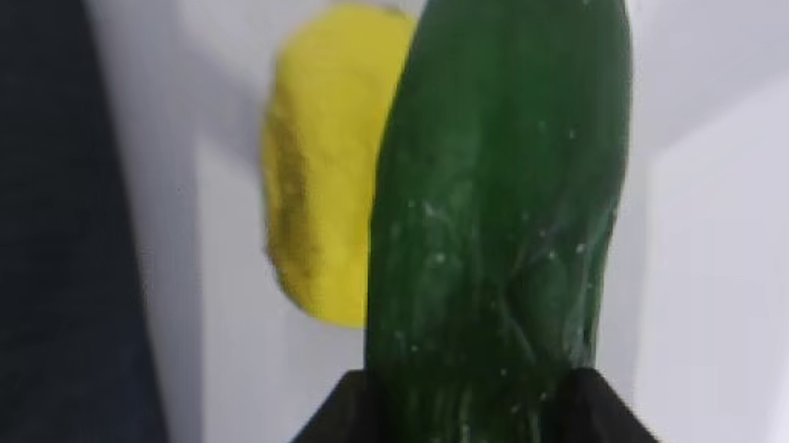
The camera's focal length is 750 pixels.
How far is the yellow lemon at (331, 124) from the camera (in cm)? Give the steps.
True span ≈ 6.2 cm
Edge pixels: (300, 305), (352, 3)
Span in pixels = √((352 − 300)² + (305 − 3)²) = 306 px
Distance from the camera = focal length × true span ÷ span in pixels = 750 × 6.2 ÷ 306 = 15.2 cm
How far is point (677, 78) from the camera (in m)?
0.163
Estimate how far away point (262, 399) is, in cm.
22.2
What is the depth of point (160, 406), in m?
0.225
